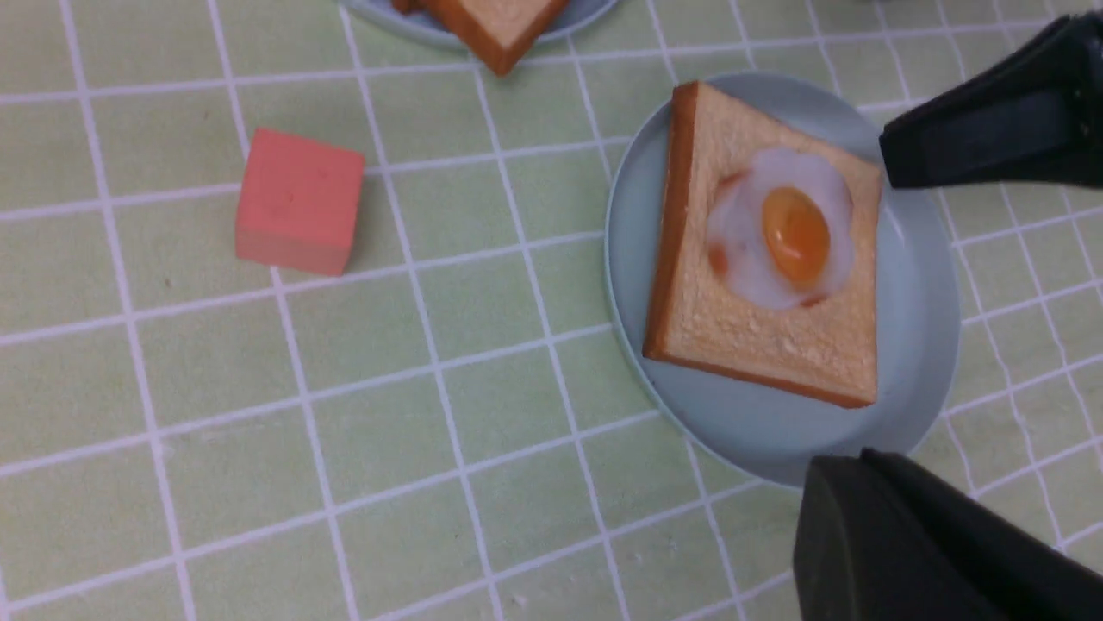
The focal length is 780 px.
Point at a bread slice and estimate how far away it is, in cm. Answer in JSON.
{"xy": [802, 350], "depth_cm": 33.6}
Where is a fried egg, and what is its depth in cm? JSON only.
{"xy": [782, 208], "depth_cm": 33.3}
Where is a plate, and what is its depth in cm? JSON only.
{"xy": [763, 428], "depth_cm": 34.1}
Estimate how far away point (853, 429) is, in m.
0.359
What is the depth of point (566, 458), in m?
0.307
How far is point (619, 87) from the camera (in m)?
0.359
